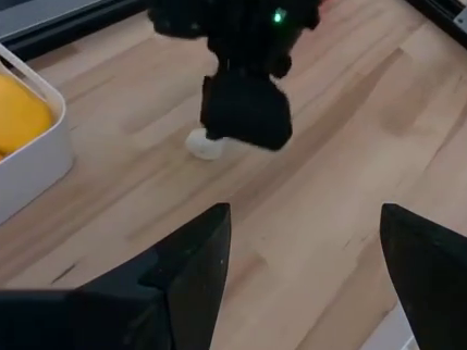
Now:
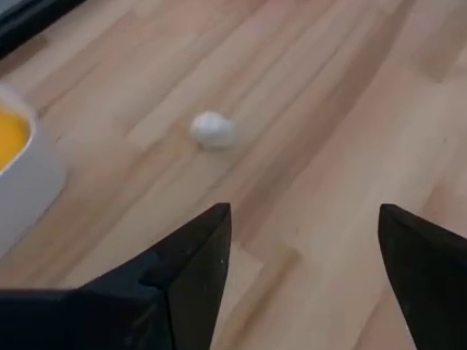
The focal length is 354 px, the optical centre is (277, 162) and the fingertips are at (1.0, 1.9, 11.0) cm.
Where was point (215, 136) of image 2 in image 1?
[205, 149]
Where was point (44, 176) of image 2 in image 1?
[56, 156]
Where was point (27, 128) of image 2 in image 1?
[54, 114]
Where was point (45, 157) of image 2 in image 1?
[60, 141]
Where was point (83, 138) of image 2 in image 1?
[93, 132]
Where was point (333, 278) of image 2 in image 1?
[290, 285]
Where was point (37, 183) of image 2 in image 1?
[50, 161]
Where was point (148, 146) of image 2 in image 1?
[148, 147]
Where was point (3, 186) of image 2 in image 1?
[23, 158]
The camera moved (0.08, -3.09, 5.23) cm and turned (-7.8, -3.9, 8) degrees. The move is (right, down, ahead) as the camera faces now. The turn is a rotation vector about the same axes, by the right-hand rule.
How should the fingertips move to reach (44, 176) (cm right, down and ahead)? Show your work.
Match in image 1: (56, 156)
Lens distortion: small
Corrected for the turn = (56, 156) rotated by (7.8, 3.9, -8) degrees = (85, 137)
Disparity in x = 85 - 44 = 41 px
Pixels from centre = 85 - 277 = -192 px
Depth = (focal length × move right - pixels from centre × move ahead) / disparity = (354 × 0.08 - (-192) × 5.23) / 41 = (28.32 - (-1004.16)) / 41 = 1032.48 / 41 = 25.2 cm
Right of the camera ≈ -16.9 cm
Down from the camera ≈ 1.0 cm
From the fingertips = (right, down, depth) - fingertips = (-16.9, 1.0, 25.2) - (1.0, 1.9, 11.0) = (-17.9, -0.9, 14.2) cm
Between the fingers? no
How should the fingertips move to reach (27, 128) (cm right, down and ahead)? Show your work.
Match in image 1: (54, 114)
Lens distortion: small
Corrected for the turn = (54, 114) rotated by (7.8, 3.9, -8) degrees = (74, 97)
Disparity in x = 74 - 27 = 47 px
Pixels from centre = 74 - 277 = -203 px
Depth = (focal length × move right - pixels from centre × move ahead) / disparity = (354 × 0.08 - (-203) × 5.23) / 47 = (28.32 - (-1061.69)) / 47 = 1090.01 / 47 = 23.2 cm
Right of the camera ≈ -16.6 cm
Down from the camera ≈ -2.2 cm
From the fingertips = (right, down, depth) - fingertips = (-16.6, -2.2, 23.2) - (1.0, 1.9, 11.0) = (-17.6, -4.1, 12.2) cm
Between the fingers? no
